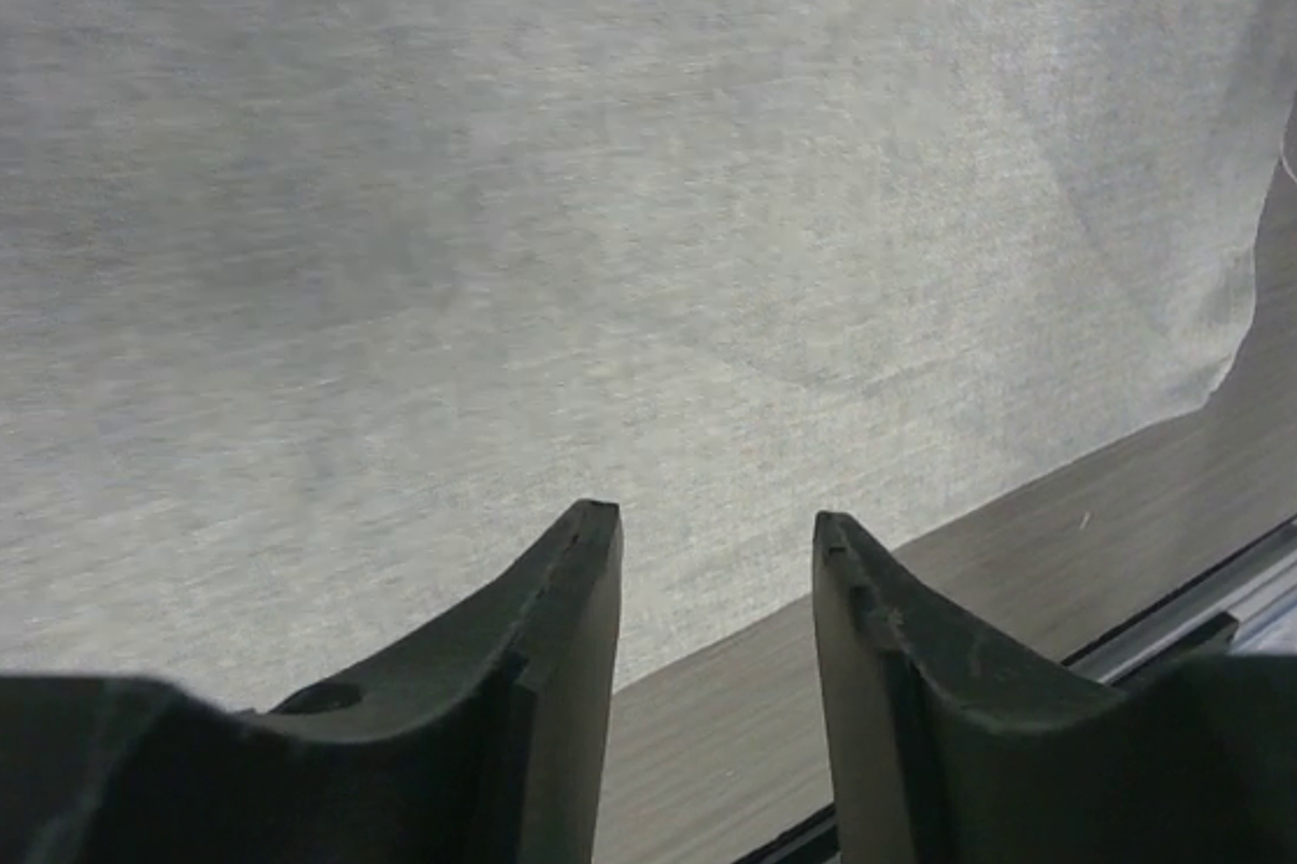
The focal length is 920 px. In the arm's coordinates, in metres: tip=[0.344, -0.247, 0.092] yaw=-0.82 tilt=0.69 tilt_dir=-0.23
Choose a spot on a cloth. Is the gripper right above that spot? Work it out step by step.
Cloth: pixel (455, 187)
Going straight down, the gripper lands at: (521, 345)
Offset right in the image ≈ -0.010 m
Offset up in the image ≈ 0.038 m
Image right, in the arm's axes = (cos(yaw), sin(yaw)) = (cos(-0.82), sin(-0.82)) = (0.682, -0.731)
Image up, in the arm's axes = (-sin(yaw), cos(yaw)) = (0.731, 0.682)
Move = offset right × image right + offset up × image up = -0.010 × (0.682, -0.731) + 0.038 × (0.731, 0.682) = (0.021, 0.033) m
New position = tip + move = (0.344, -0.247) + (0.021, 0.033) = (0.365, -0.214) m
Length of the move = √(0.021² + 0.033²) = 0.039 m
Lined up (within 0.02 m)? 0.039 ≥ 0.02, so no
